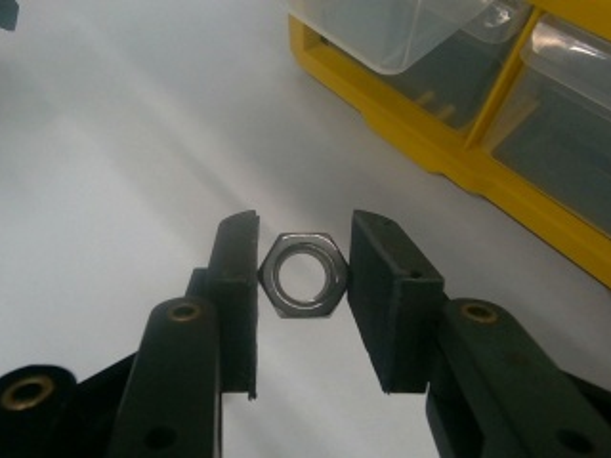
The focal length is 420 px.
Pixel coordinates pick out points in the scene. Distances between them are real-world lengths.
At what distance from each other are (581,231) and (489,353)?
0.181 meters

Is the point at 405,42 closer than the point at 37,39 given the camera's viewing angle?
Yes

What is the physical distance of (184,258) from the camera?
233mm

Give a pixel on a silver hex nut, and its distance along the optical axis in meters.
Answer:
(273, 277), 0.095 meters

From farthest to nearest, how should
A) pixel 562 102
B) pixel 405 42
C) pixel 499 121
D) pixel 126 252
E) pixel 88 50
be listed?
pixel 88 50 > pixel 126 252 > pixel 499 121 > pixel 562 102 > pixel 405 42

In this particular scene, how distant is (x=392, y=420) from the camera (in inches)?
7.65

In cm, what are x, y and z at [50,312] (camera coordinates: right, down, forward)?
(-14.1, 4.6, 21.6)

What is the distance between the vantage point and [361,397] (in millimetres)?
199

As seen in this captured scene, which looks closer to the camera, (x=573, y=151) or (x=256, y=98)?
(x=573, y=151)

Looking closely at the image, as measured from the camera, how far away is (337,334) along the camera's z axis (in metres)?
0.213

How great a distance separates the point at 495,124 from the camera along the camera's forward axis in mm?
216

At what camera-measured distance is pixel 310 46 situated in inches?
10.80

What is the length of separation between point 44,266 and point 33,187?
60 mm

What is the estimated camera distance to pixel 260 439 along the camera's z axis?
0.189 meters

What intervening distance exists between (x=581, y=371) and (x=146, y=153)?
0.881 feet

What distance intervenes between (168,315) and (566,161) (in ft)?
0.654

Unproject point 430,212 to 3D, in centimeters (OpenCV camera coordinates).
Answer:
(7.1, -0.9, 24.5)

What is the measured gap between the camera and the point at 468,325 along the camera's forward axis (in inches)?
2.78
